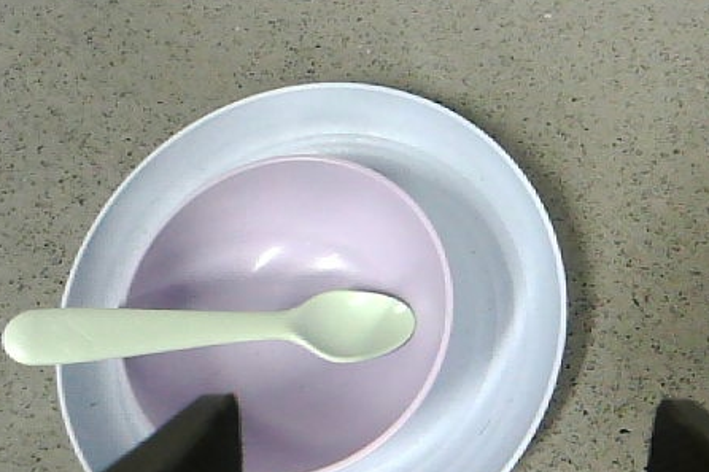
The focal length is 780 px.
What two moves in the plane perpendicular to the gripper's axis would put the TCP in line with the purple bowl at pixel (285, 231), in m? left 0.072, down 0.046
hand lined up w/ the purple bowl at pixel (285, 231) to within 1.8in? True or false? False.
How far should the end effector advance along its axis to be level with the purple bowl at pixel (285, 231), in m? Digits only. 0.236
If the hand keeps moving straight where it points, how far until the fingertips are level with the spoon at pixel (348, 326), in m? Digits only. 0.201
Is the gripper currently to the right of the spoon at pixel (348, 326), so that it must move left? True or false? True.
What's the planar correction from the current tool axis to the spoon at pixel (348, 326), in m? left 0.041, down 0.078
